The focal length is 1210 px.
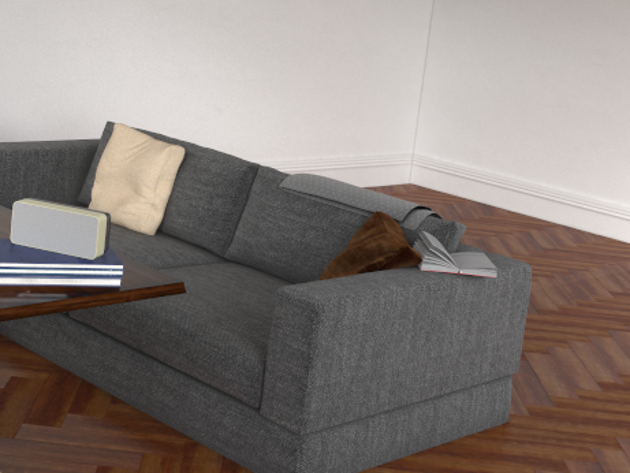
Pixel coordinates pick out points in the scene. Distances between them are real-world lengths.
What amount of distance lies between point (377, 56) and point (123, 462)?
18.7 ft

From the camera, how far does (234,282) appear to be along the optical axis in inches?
194

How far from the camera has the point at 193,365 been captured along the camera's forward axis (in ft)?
14.0

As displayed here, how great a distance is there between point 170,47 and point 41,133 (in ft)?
3.54

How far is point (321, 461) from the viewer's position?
4.06 m

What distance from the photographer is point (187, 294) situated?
15.3 ft

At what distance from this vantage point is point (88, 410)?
4.44m

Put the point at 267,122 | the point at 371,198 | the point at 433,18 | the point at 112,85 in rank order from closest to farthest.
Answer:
1. the point at 371,198
2. the point at 112,85
3. the point at 267,122
4. the point at 433,18

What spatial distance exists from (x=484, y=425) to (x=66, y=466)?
166 centimetres

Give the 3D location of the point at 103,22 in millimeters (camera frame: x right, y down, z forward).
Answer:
(-1293, -1305, 7288)

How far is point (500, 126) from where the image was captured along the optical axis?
924 cm

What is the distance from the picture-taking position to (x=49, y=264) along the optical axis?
3315 mm

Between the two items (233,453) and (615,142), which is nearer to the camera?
(233,453)

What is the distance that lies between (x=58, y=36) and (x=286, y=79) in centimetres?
199

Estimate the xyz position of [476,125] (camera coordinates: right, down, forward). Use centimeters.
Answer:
(125, -86, 939)

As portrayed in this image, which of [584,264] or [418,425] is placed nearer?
[418,425]

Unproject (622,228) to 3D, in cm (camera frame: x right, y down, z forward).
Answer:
(215, -6, 860)

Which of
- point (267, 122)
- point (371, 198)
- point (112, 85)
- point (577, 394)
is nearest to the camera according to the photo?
point (371, 198)

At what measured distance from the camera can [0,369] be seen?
15.5 feet

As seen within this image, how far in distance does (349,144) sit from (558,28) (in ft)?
5.80

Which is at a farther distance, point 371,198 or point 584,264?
point 584,264

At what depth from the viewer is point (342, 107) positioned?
9071 mm

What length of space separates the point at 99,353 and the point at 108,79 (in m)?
3.15
